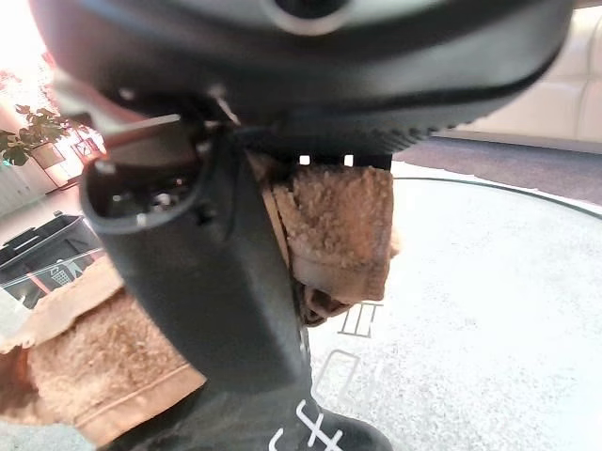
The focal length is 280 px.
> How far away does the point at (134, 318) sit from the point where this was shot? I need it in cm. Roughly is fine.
12 centimetres
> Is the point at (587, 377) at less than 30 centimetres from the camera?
no
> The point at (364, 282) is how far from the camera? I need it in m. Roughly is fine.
0.08 metres
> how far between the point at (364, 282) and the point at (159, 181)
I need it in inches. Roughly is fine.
2 inches
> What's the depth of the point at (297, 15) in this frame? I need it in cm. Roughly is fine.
4 centimetres
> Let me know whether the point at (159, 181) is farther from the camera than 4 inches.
no
